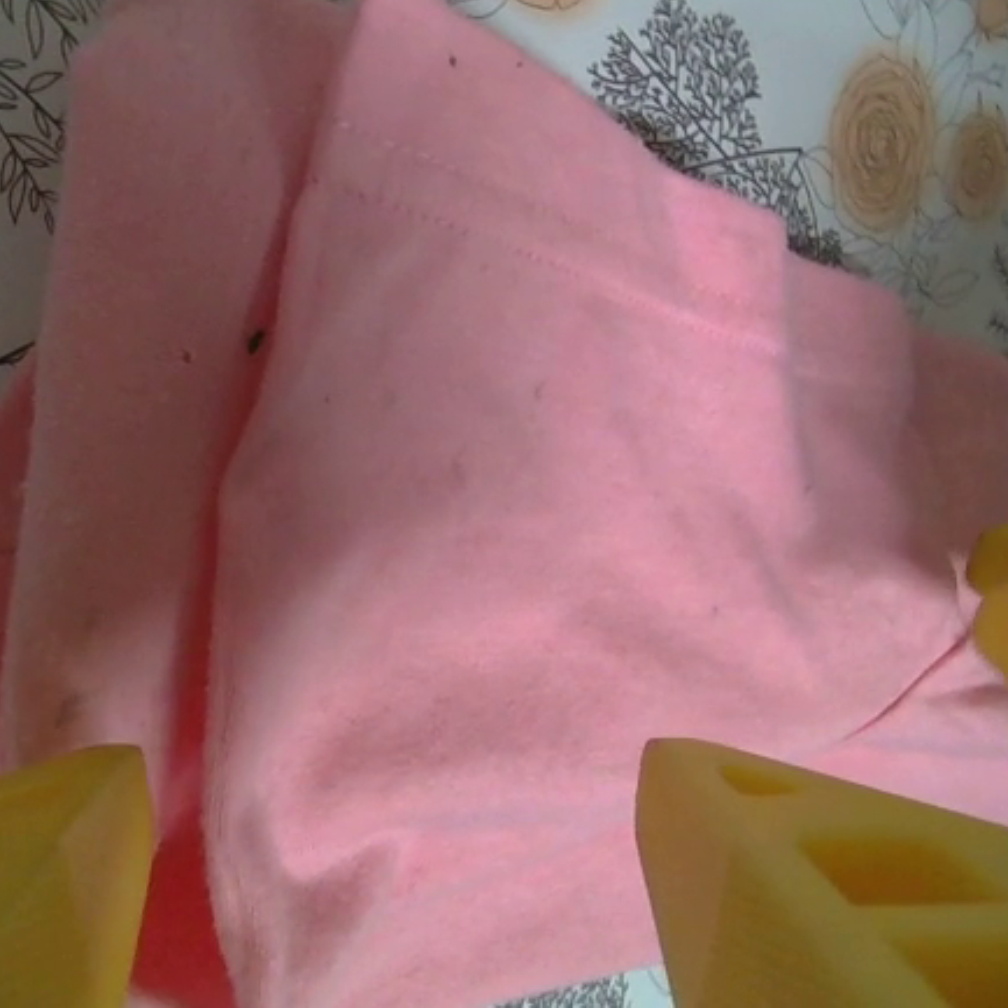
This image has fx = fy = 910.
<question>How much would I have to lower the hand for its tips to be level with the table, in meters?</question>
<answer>0.060 meters.</answer>
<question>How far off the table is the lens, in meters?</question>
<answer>0.134 meters.</answer>
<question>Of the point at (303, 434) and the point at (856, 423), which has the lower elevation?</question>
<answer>The point at (856, 423).</answer>
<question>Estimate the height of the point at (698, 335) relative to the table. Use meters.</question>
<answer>0.027 meters.</answer>
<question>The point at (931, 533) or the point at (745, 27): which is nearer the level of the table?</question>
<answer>The point at (745, 27).</answer>
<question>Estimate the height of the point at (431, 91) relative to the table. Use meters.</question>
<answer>0.041 meters.</answer>
